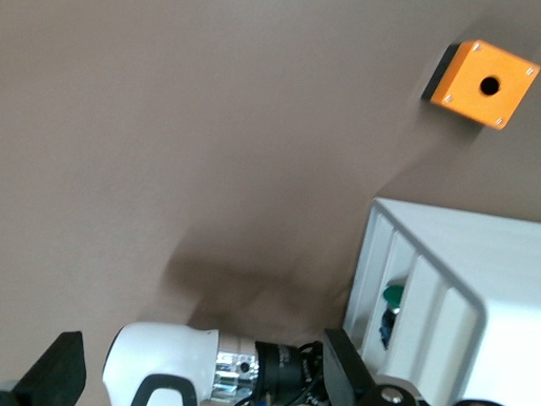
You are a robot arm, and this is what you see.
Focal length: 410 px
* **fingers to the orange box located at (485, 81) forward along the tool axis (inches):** 12
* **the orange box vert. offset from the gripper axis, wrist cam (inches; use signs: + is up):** 6
